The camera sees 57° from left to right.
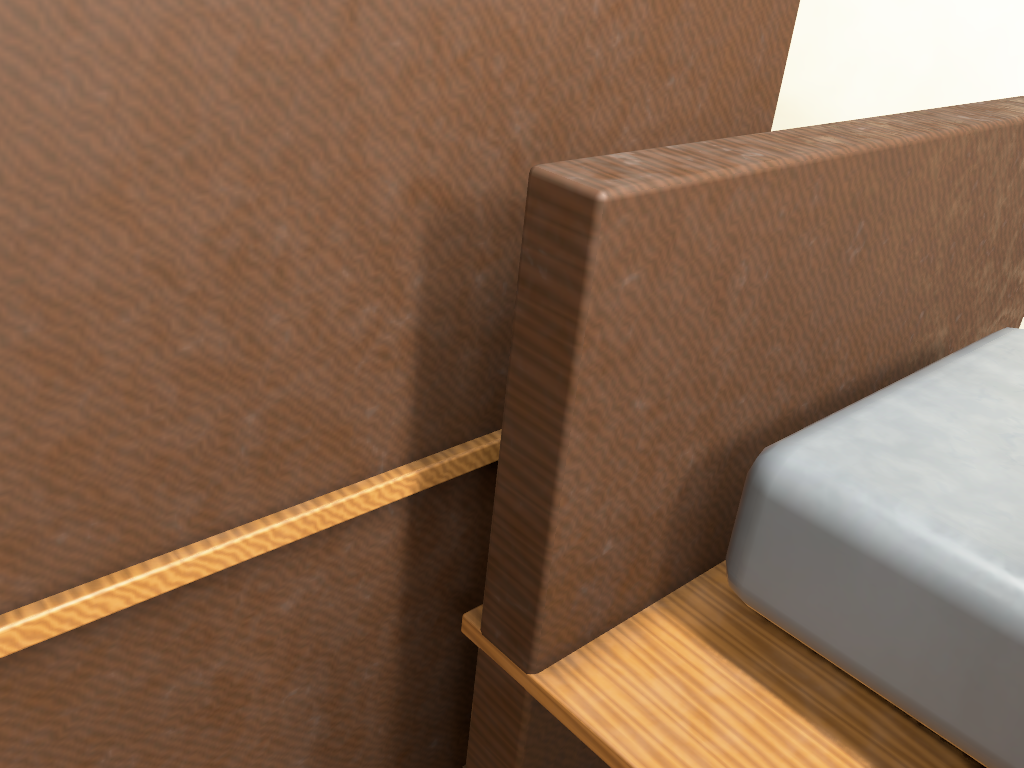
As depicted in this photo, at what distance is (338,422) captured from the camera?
3.468 ft

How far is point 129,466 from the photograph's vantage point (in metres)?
0.900

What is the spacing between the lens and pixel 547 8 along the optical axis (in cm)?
101.3

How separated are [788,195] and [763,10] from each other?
38.8 cm

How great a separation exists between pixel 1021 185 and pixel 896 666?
901 millimetres

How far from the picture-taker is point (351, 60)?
0.881m

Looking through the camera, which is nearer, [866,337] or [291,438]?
[291,438]

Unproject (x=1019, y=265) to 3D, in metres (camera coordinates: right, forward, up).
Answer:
(0.880, 1.632, 0.206)

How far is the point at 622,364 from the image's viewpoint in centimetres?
94.1

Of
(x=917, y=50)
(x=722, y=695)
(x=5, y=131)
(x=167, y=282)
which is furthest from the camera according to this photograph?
(x=917, y=50)

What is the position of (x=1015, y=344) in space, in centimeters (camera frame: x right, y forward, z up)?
(71.8, 134.1, 5.6)

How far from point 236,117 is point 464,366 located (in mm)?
435

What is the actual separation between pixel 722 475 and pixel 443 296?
1.386 ft

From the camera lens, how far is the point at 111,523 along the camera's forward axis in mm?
913

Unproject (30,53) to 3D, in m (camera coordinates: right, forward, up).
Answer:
(-0.358, 0.699, 0.246)

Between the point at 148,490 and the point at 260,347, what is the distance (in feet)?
0.581

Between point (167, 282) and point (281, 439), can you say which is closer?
point (167, 282)

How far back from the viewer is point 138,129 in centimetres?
77.5

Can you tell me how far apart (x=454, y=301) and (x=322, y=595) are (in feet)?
1.304

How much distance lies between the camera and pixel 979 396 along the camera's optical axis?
1.177 meters

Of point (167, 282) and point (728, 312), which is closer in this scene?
point (167, 282)

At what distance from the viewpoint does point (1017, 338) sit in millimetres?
1362

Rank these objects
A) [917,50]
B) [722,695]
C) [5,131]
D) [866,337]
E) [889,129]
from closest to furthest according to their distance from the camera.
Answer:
[5,131]
[722,695]
[889,129]
[866,337]
[917,50]
